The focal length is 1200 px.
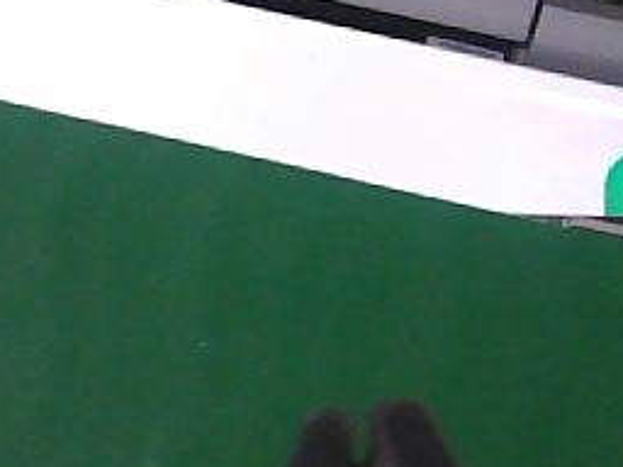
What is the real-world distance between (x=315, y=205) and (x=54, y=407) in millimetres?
107

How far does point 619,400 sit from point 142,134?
0.171 metres

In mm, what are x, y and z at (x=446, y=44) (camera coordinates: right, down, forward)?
(66, -92, 577)

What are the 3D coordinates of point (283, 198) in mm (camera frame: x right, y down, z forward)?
(-9, -11, 380)

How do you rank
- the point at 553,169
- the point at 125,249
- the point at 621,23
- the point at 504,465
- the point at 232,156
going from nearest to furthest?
the point at 504,465
the point at 125,249
the point at 232,156
the point at 553,169
the point at 621,23

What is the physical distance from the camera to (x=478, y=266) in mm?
369

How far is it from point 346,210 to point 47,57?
0.671ft

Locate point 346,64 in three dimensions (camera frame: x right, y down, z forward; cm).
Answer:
(1.6, -7.8, 55.0)

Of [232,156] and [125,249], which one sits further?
[232,156]

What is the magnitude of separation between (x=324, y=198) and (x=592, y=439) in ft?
0.371

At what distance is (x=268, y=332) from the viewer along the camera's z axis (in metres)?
0.340

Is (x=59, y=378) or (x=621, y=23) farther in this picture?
(x=621, y=23)

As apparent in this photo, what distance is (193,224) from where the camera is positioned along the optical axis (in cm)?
36.7

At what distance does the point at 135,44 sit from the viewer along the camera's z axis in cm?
53.9

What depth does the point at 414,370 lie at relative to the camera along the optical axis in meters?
0.337

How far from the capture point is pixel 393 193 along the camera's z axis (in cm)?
38.7

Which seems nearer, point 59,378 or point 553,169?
point 59,378

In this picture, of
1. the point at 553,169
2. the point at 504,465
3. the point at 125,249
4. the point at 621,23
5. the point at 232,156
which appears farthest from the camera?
the point at 621,23

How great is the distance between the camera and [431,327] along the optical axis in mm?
349

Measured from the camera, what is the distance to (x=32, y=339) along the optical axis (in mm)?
329

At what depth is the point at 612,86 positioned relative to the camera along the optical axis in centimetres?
56.6

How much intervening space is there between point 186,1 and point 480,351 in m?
0.287

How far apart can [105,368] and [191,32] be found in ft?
0.851
